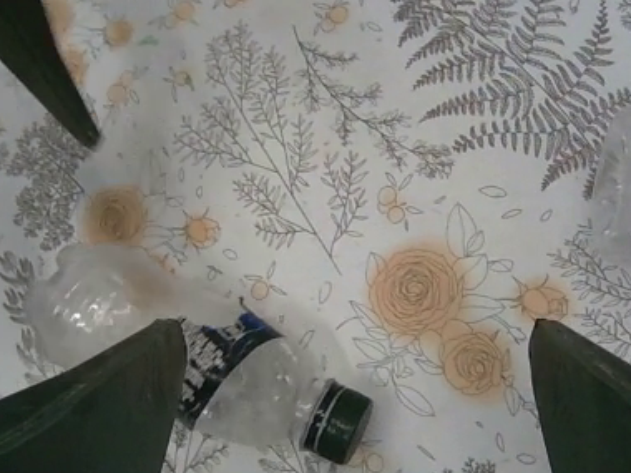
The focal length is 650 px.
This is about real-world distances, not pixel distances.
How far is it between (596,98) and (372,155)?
106 mm

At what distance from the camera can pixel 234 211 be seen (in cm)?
33.7

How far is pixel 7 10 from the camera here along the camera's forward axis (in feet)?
0.703

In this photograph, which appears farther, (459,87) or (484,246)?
(459,87)

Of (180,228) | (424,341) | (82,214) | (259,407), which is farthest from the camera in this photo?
(82,214)

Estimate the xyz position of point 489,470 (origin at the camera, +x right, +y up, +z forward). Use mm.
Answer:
(72, -98, 265)

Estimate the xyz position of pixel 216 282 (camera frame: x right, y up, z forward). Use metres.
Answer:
(-0.049, -0.023, 0.330)

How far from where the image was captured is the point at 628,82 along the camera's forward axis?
28.4cm

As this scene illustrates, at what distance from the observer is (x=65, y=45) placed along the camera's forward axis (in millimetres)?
405

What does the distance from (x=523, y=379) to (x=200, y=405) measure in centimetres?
13.4

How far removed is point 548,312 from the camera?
0.272m

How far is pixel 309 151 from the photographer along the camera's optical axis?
33.0 cm

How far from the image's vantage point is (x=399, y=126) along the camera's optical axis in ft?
1.039

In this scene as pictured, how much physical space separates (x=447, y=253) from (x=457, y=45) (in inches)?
4.09

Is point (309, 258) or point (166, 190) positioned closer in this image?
point (309, 258)

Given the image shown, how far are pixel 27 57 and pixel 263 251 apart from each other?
138 millimetres

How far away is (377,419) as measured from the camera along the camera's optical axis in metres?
0.286

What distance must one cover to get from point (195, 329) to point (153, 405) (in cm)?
14.1

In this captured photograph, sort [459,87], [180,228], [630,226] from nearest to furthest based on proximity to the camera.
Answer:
[630,226] → [459,87] → [180,228]

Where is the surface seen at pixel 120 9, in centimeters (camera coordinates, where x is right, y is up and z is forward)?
(-11.5, 13.5, 39.7)

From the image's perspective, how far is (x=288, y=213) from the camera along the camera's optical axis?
32.6 centimetres

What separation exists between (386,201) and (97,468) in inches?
8.81

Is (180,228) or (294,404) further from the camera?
(180,228)
